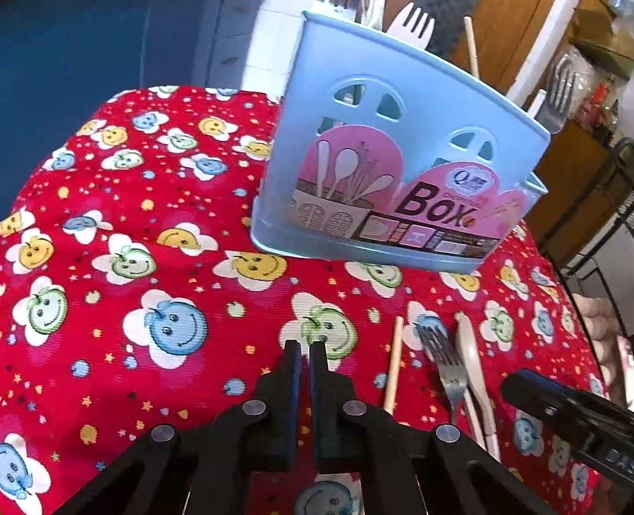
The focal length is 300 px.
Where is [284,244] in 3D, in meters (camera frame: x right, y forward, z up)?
(-0.020, 0.183, 0.008)

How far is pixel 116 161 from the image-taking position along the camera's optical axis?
20.1 centimetres

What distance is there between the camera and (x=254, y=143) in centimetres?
26.6

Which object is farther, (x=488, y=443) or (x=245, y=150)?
(x=245, y=150)

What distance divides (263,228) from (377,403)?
0.120 metres

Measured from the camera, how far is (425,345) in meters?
0.161

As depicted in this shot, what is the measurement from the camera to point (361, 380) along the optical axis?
13.9cm

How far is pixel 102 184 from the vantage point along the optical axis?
17.4 centimetres

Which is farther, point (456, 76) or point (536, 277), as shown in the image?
point (536, 277)

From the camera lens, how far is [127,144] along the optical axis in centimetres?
21.7

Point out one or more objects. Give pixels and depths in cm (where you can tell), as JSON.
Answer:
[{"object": "wooden chopstick", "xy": [392, 360], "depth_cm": 14.8}, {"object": "blue cabinet", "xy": [75, 41]}, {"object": "metal fork", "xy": [446, 360], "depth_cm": 15.1}, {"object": "light blue utensil box", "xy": [400, 174], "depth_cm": 14.2}, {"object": "cream spoon", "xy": [472, 360], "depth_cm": 16.1}]

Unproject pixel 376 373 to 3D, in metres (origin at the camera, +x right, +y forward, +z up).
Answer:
(0.031, 0.143, -0.060)

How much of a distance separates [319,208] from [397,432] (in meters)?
0.121

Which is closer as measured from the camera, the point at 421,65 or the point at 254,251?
the point at 421,65

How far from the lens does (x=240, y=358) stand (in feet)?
0.417

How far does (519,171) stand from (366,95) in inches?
4.14

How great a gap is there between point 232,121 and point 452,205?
235mm

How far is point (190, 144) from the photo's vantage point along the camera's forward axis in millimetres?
238
